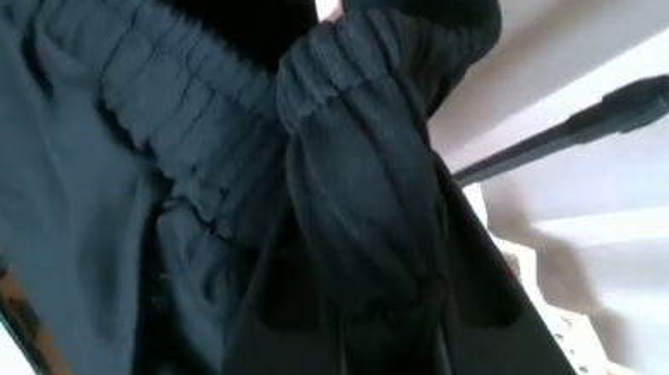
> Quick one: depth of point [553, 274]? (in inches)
Roughly 44.2 in from the viewpoint.
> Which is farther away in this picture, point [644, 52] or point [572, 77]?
Point [572, 77] sits farther back.
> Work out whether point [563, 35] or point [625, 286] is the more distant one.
Farther: point [625, 286]
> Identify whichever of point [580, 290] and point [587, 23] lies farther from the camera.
That would be point [580, 290].
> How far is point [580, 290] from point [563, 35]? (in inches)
They're about 21.1 in apart.
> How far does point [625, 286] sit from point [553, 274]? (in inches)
Looks like 5.9 in.
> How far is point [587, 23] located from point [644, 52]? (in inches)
roughly 3.2 in
